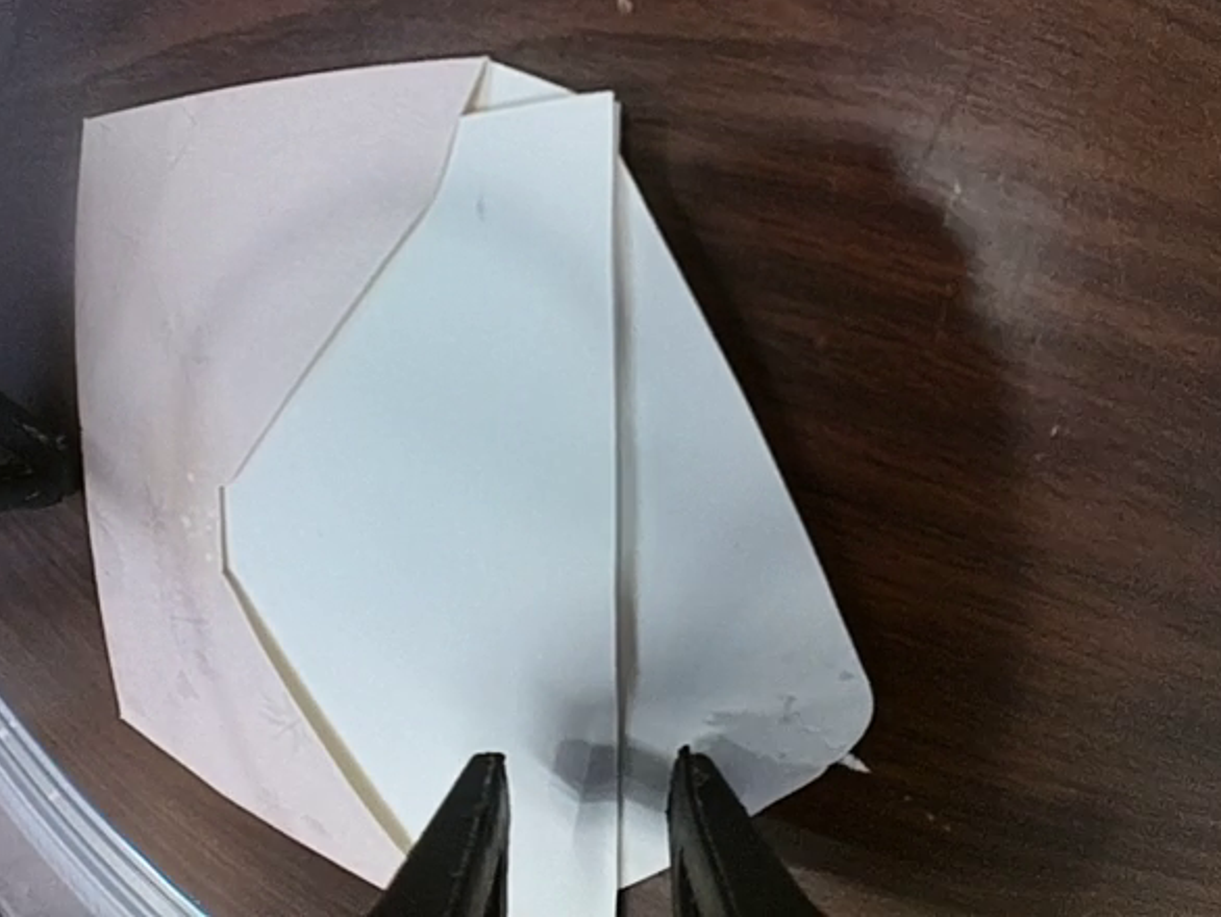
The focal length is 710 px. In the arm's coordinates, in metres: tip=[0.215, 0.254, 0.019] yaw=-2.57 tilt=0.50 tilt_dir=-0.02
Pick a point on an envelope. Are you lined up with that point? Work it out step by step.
Envelope: at (438, 499)
Spot straight below the gripper: (602, 770)
Gap right in the image ≈ -0.025 m
Gap up in the image ≈ 0.041 m
Image right, in the arm's axes = (cos(yaw), sin(yaw)) = (cos(-2.57), sin(-2.57)) = (-0.841, -0.541)
Image up, in the arm's axes = (-sin(yaw), cos(yaw)) = (0.541, -0.841)
Move = gap right × image right + gap up × image up = -0.025 × (-0.841, -0.541) + 0.041 × (0.541, -0.841) = (0.043, -0.021) m
Target = tip + move = (0.215, 0.254) + (0.043, -0.021) = (0.258, 0.233) m
Distance to move = √(0.043² + (-0.021)²) = 0.048 m
Lined up (within 0.02 m)? 0.048 ≥ 0.02, so no
